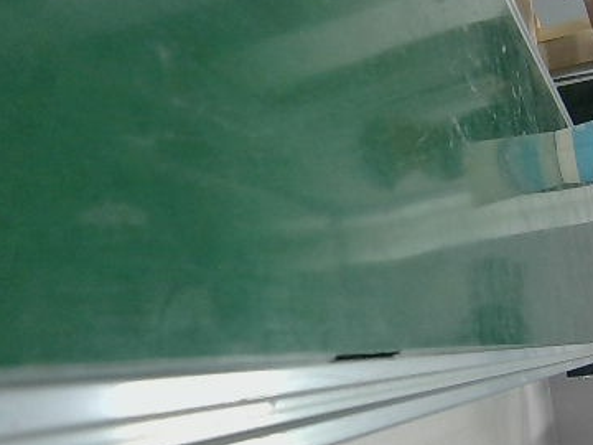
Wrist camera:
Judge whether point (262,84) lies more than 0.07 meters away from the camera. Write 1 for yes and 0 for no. 1
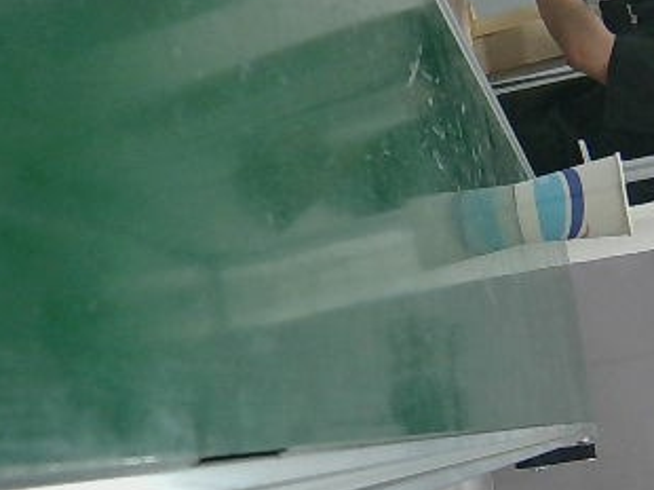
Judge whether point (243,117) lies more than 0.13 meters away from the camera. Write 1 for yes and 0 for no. 1
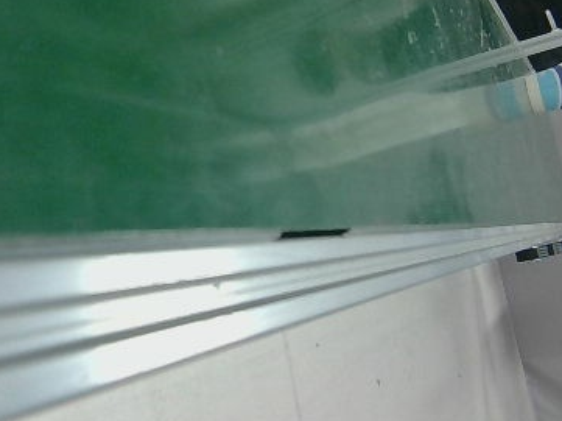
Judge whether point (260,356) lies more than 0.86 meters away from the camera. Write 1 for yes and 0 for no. 0
